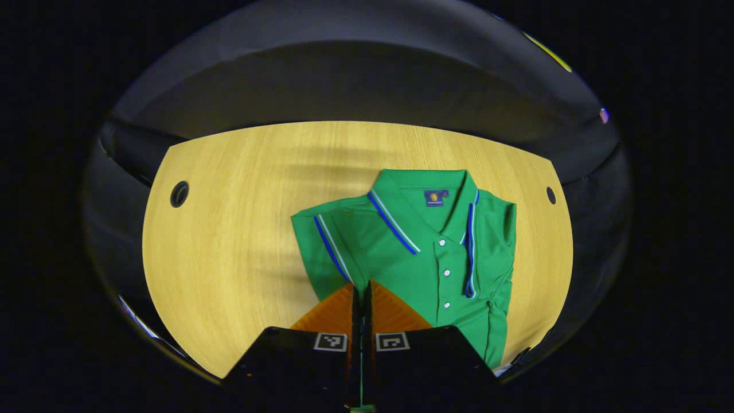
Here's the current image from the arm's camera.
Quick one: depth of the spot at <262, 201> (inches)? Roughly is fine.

Maybe 11 inches.

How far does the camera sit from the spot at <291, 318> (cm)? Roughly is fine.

It's roughly 22 centimeters from the lens.

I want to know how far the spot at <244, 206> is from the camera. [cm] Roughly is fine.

The spot at <244, 206> sits about 26 centimeters away.

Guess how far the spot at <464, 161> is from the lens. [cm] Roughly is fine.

34 centimeters, roughly.

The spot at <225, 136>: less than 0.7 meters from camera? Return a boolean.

true

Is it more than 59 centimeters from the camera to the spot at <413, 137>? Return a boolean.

false

